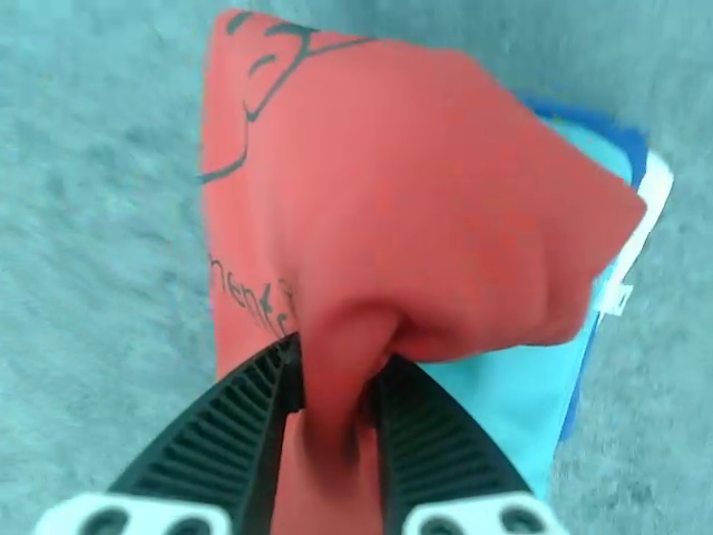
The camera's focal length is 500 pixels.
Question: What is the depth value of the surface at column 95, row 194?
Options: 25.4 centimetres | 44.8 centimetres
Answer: 25.4 centimetres

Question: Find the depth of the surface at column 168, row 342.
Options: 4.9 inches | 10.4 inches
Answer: 10.4 inches

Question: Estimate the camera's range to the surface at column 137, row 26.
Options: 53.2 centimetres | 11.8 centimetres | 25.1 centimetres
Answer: 25.1 centimetres

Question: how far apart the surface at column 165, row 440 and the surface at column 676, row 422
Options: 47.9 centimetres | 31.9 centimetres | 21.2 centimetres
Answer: 31.9 centimetres

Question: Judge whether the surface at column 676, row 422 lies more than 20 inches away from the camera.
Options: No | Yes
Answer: No

